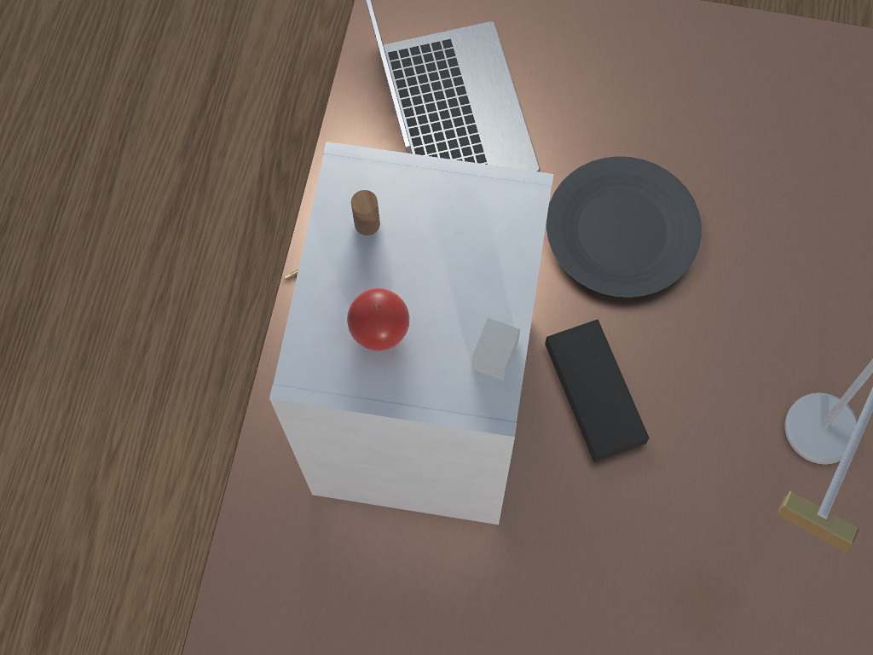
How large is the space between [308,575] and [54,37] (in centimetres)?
179.7

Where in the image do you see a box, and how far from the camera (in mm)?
(596, 391), 1914 mm

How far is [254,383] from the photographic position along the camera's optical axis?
196.0cm

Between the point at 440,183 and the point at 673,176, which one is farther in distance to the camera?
the point at 673,176

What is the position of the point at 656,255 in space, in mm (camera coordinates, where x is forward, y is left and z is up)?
(2025, -354, 116)

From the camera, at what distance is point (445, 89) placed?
2.12 metres

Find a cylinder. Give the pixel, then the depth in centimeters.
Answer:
(366, 212), 145.9 centimeters

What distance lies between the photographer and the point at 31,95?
9.947 ft

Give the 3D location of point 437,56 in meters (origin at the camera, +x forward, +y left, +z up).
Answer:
(2.148, -0.002, 0.461)

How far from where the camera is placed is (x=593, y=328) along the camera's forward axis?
194.9cm

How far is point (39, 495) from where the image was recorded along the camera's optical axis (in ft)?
8.82

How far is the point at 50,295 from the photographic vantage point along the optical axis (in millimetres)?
2849

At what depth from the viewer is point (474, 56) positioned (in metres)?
2.15

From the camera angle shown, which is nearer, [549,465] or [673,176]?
[549,465]

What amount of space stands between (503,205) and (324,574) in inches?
25.82

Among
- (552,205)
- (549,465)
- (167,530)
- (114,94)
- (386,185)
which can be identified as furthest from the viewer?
(114,94)

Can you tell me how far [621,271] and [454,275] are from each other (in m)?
0.59

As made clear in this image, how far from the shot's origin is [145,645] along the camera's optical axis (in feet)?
8.45

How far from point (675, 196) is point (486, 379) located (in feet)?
2.42
